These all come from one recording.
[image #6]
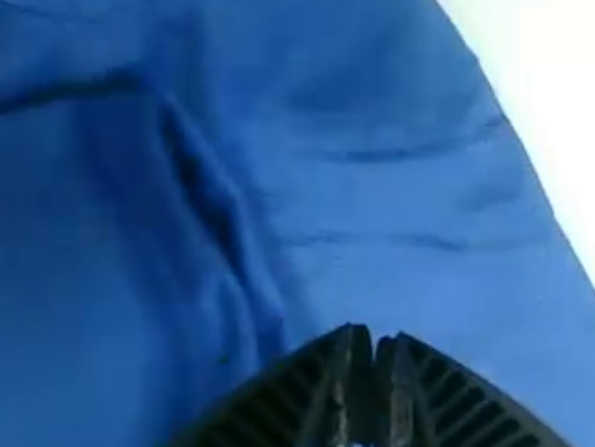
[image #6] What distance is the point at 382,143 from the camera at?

The point at 382,143 sits about 18 cm away.

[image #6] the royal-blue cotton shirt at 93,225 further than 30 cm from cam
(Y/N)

N.

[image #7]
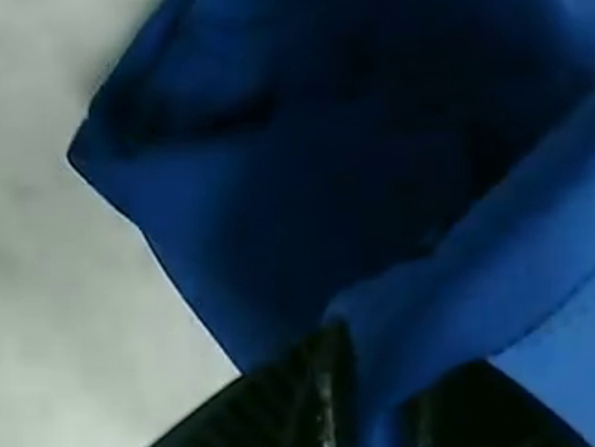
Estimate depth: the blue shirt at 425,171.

Maybe 19 cm.

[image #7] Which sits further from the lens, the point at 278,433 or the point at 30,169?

The point at 30,169 sits farther back.

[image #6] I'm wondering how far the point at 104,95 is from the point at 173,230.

3 cm

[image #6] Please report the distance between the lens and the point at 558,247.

The point at 558,247 sits about 18 cm away.

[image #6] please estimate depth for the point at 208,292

I'd estimate 18 cm.

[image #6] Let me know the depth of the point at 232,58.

17 cm from the camera.

